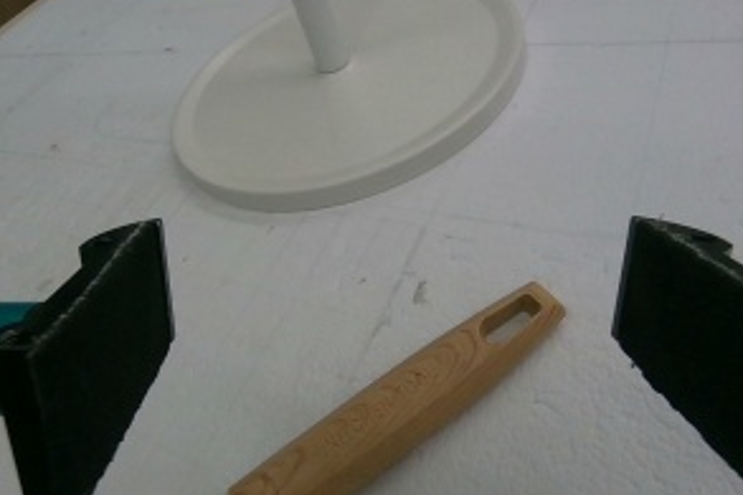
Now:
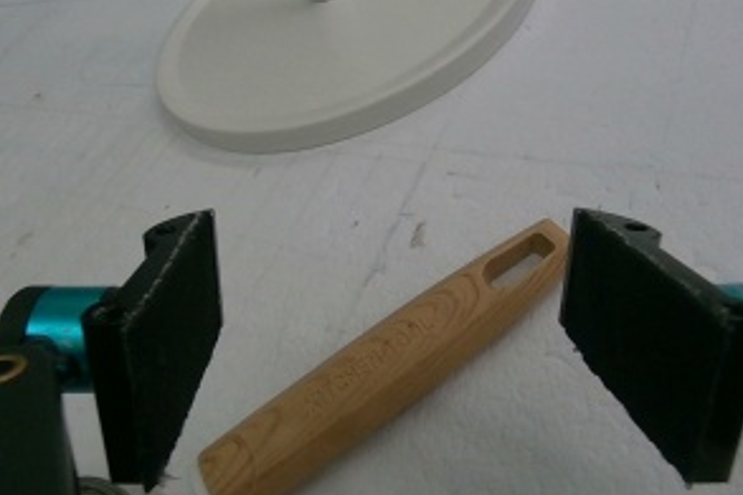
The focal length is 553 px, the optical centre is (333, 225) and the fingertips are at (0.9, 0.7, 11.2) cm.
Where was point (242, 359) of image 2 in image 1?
[260, 403]
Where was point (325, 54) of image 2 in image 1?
[333, 122]
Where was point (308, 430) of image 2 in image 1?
[328, 468]
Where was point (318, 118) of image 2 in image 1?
[327, 181]
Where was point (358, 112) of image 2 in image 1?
[365, 178]
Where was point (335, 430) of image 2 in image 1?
[352, 468]
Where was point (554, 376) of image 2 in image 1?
[541, 421]
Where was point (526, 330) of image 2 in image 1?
[517, 381]
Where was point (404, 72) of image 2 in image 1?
[406, 143]
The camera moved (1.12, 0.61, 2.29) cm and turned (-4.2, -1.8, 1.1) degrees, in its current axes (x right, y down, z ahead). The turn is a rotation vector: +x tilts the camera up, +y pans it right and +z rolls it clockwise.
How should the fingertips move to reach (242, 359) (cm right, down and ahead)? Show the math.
In image 1: (260, 403)
Lens distortion: small
Without the rotation = (260, 403) rotated by (4.2, 1.8, -1.1) degrees = (282, 360)
Disparity in x = 282 − 242 = 40 px
Pixels from centre = 282 − 333 = -51 px
Depth = (focal length × move right − pixels from centre × move ahead) / disparity = (553 × 1.12 − (-51) × 2.29) / 40 = (619.36 − (-116.79)) / 40 = 736.15 / 40 = 18.4 cm
Right of the camera = (x − centre x) × depth / focal length = (242 − 333) × 18.4 / 553 = -3.0 cm
Down from the camera = (y − centre y) × depth / focal length = (359 − 225) × 18.4 / 553 = 4.5 cm
From the fingertips = (right, down, depth) − fingertips = (-3.0, 4.5, 18.4) − (0.9, 0.7, 11.2) = (-3.9, 3.8, 7.2) cm
If I closed now, would that point be between the fingertips? no
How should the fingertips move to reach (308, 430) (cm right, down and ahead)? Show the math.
In image 1: (328, 468)
Lens distortion: small
Without the rotation = (328, 468) rotated by (4.2, 1.8, -1.1) degrees = (349, 421)
Disparity in x = 349 − 308 = 41 px
Pixels from centre = 349 − 333 = 16 px
Depth = (focal length × move right − pixels from centre × move ahead) / disparity = (553 × 1.12 − 16 × 2.29) / 41 = (619.36 − 36.64) / 41 = 582.72 / 41 = 14.2 cm
Right of the camera = (x − centre x) × depth / focal length = (308 − 333) × 14.2 / 553 = -0.6 cm
Down from the camera = (y − centre y) × depth / focal length = (430 − 225) × 14.2 / 553 = 5.3 cm
From the fingertips = (right, down, depth) − fingertips = (-0.6, 5.3, 14.2) − (0.9, 0.7, 11.2) = (-1.5, 4.6, 3.0) cm
If I closed now, would that point be between the fingertips? no
